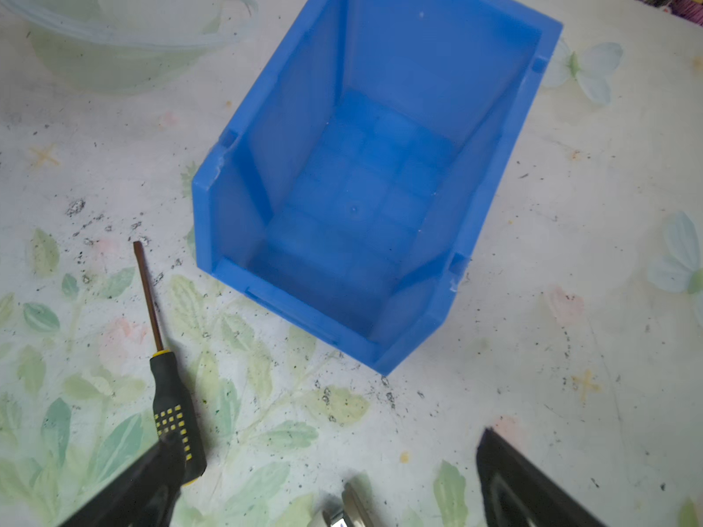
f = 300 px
1. How much distance separates the camera from pixel (54, 39) in centimetres? Reply in plain English.
Along the camera's viewing axis, pixel (54, 39) is 27.3 cm out.
2. How much distance separates the camera from pixel (24, 75) in centimetres? Reply in plain English.
Along the camera's viewing axis, pixel (24, 75) is 26.4 cm out.
3. How much distance separates the camera from pixel (527, 395) in centimetres? Reply in plain English.
Along the camera's viewing axis, pixel (527, 395) is 26.5 cm out.
4. How much distance separates the camera from pixel (325, 293) in centimetres? Reply in plain English.
Along the camera's viewing axis, pixel (325, 293) is 26.0 cm out.
